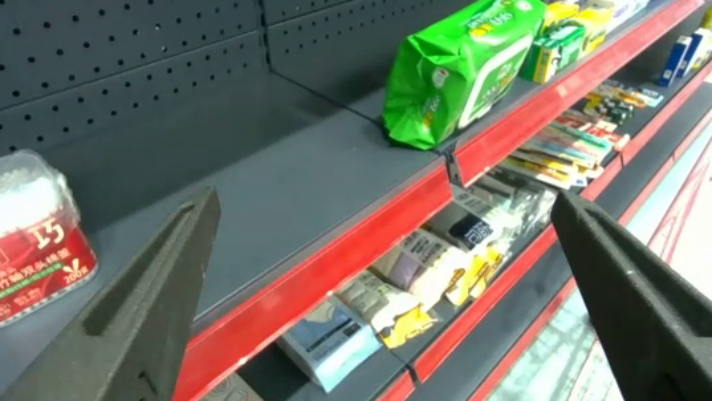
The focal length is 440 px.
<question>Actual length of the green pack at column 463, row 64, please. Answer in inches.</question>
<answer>8.2 in</answer>
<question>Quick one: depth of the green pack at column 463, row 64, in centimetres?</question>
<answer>37.3 cm</answer>
